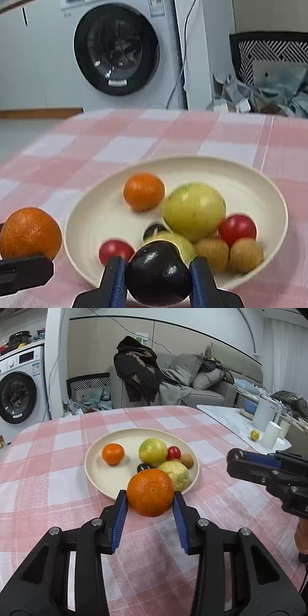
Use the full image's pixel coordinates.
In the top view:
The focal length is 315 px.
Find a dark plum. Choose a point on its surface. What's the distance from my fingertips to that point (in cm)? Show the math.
Where the fingertips would meet: pixel (158, 276), depth ~ 12.9 cm
Dark plum: pixel (160, 274), depth ~ 11.1 cm
Ahead = object depth - fingertip depth = 11.1 - 12.9 = -1.8 cm
Right of the fingertips ~ 0.0 cm
Down from the fingertips ~ -0.6 cm
Distance = sqrt(ahead**2 + right**2 + down**2) = sqrt((-1.8)**2 + 0.0**2 + (-0.6)**2) = 1.9 cm
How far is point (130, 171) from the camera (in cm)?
33.8
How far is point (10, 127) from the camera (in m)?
2.076
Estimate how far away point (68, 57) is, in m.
1.639
